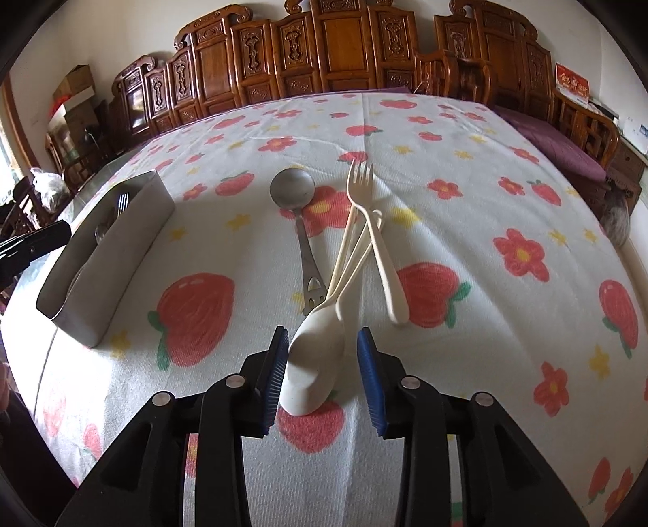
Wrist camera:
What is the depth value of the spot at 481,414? 2.2 inches.
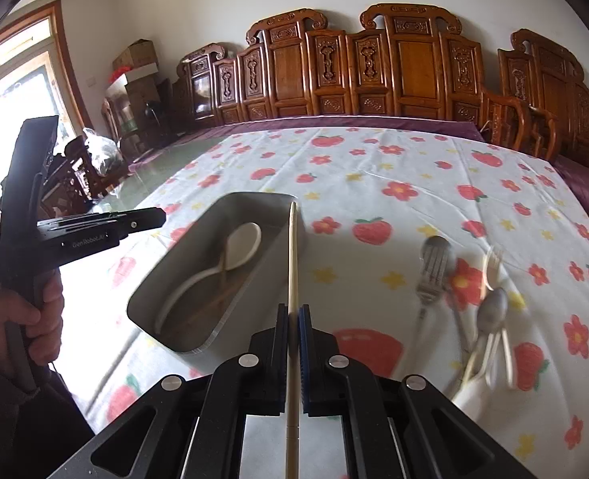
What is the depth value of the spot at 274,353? 3.2 inches.
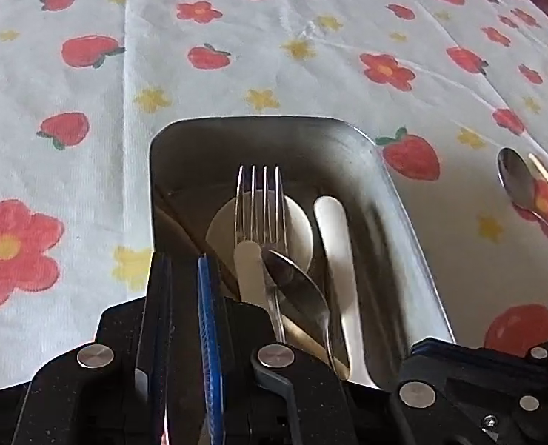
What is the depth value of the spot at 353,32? 16.6 inches.
